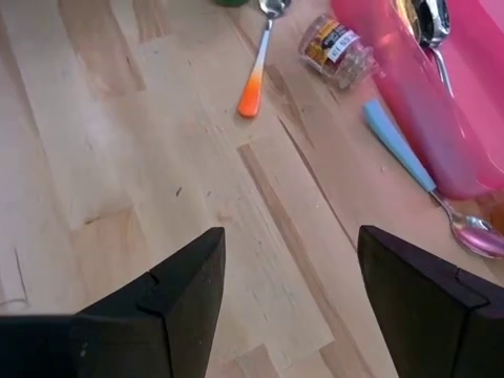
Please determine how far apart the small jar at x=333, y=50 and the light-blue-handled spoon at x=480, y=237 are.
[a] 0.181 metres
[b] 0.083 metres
a

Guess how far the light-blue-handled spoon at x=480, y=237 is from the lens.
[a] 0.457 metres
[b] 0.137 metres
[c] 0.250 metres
c

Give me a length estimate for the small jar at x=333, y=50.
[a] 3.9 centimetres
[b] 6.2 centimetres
b

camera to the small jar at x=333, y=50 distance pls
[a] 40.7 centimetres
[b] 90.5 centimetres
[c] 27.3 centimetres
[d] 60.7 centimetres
c

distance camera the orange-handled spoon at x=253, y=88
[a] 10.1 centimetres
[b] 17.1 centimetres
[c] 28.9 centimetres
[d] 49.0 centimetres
c

